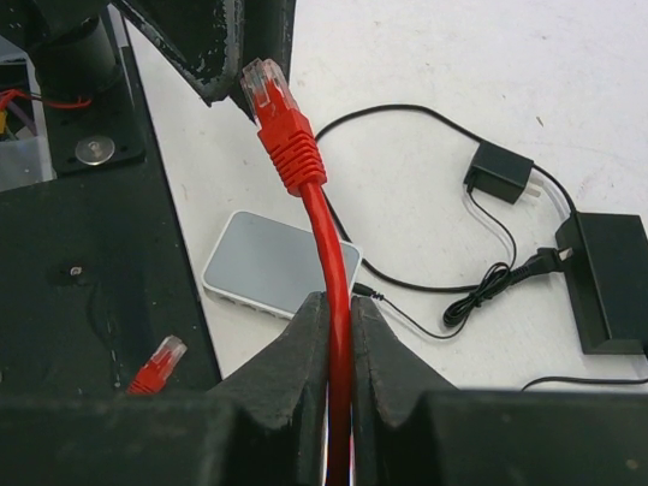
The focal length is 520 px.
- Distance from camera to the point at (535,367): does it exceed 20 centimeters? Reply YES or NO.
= YES.
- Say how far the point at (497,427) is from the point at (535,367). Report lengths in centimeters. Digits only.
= 38.1
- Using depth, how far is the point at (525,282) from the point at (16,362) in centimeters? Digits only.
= 37.1
